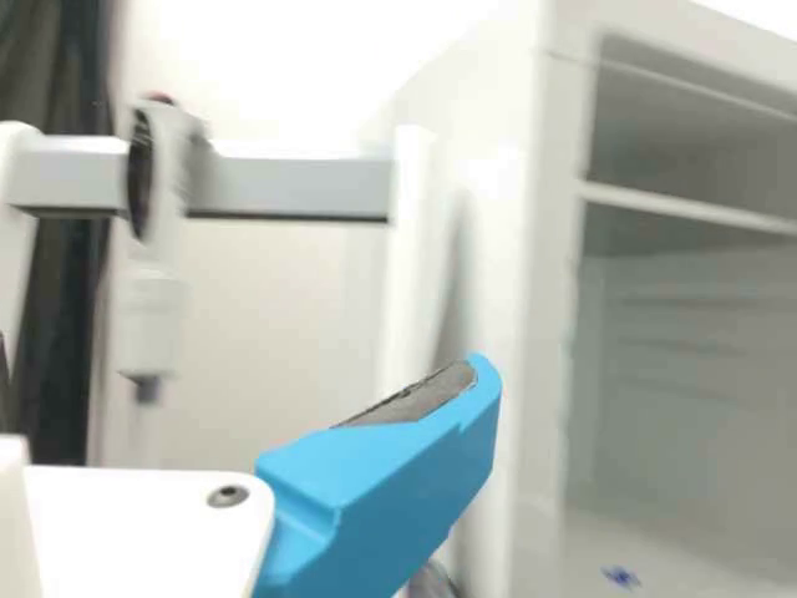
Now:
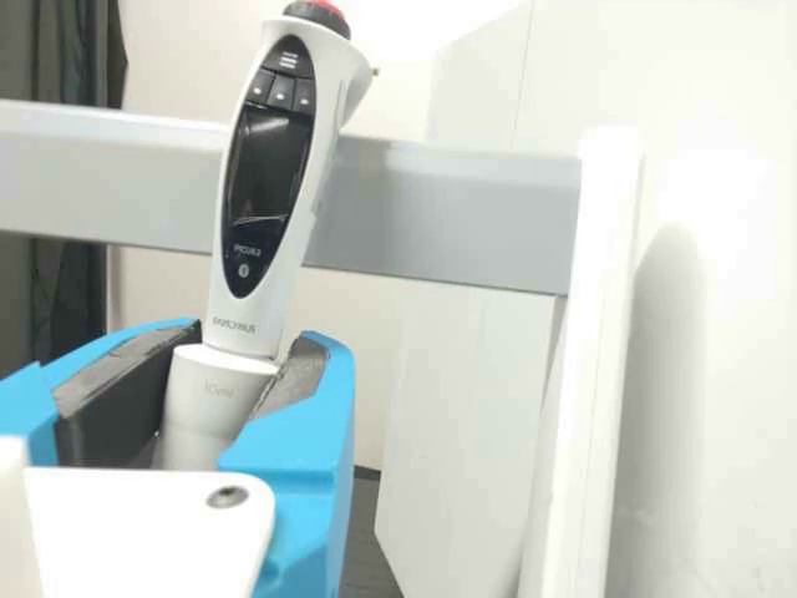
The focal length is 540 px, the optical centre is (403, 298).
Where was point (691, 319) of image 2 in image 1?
[472, 234]
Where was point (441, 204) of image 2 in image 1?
[317, 171]
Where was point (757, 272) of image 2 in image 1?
[492, 195]
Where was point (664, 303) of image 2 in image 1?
[462, 231]
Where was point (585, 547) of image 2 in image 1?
[403, 348]
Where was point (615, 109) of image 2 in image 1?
[435, 131]
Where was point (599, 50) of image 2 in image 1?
[427, 101]
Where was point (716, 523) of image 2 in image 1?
[488, 341]
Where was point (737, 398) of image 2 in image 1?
[490, 265]
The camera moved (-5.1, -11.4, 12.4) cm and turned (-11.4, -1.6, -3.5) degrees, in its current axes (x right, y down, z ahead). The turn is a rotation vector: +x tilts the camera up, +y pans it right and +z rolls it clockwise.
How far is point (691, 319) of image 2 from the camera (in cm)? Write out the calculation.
Match in image 1: (472, 234)
Lens distortion: small
Without the rotation = (472, 234) rotated by (11.4, 1.6, 3.5) degrees = (498, 126)
Shift in x = 498 - 691 = -193 px
Pixels from centre = 498 - 403 = 95 px
Depth = (focal length * move right - pixels from centre * move ahead) / shift = (540 * (-5.1) - 95 * 12.4) / (-193) = (-2754 - 1178) / (-193) = -3932 / (-193) = 20.4 cm
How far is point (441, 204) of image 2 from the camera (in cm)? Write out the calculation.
Match in image 1: (317, 171)
Lens distortion: small
Without the rotation = (317, 171) rotated by (11.4, 1.6, 3.5) degrees = (339, 46)
Shift in y = 46 - 204 = -158 px
Pixels from centre = 46 - 298 = -252 px
Depth = (focal length * move down - pixels from centre * move ahead) / shift = (540 * (-11.4) - (-252) * 12.4) / (-158) = (-6156 - (-3124.8)) / (-158) = -3031.2 / (-158) = 19.2 cm
